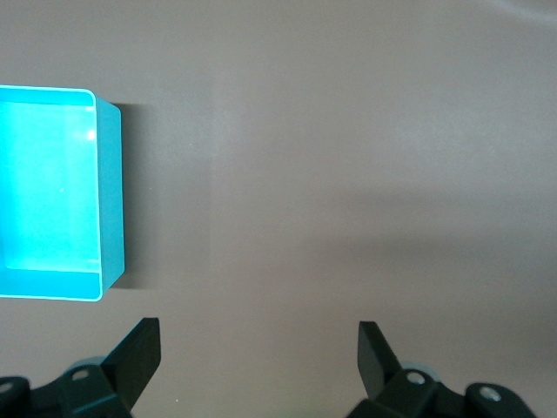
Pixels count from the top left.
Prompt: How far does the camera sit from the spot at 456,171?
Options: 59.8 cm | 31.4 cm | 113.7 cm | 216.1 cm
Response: 59.8 cm

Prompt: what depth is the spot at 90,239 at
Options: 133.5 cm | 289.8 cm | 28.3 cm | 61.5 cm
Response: 61.5 cm

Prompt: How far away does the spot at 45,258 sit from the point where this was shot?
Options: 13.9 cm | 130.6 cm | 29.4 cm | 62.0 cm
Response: 62.0 cm

